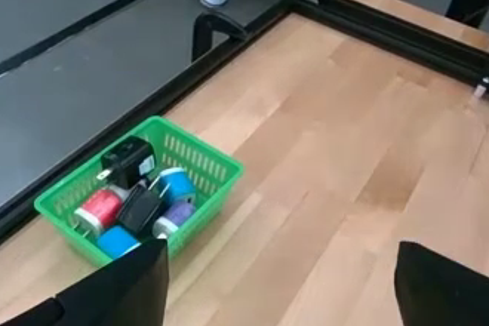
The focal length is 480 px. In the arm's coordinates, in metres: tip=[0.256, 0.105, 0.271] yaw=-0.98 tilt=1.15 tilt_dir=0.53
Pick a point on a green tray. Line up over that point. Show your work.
Green tray: pixel (183, 150)
Spot straight below the gripper: below the image
Error right in the image ~ -0.035 m
Error up in the image ~ 0.292 m
Image right, in the arm's axes = (cos(yaw), sin(yaw)) = (cos(-0.98), sin(-0.98)) = (0.557, -0.830)
Image up, in the arm's axes = (-sin(yaw), cos(yaw)) = (0.830, 0.557)
Move = error right * image right + error up * image up = -0.035 * (0.557, -0.830) + 0.292 * (0.830, 0.557) = (0.223, 0.192) m
Goal = tip + move = (0.256, 0.105) + (0.223, 0.192) = (0.479, 0.297) m
Distance to move = sqrt(0.223**2 + 0.192**2) = 0.294 m
Already lined up (within 0.02 m)? 0.294 >= 0.02, so no
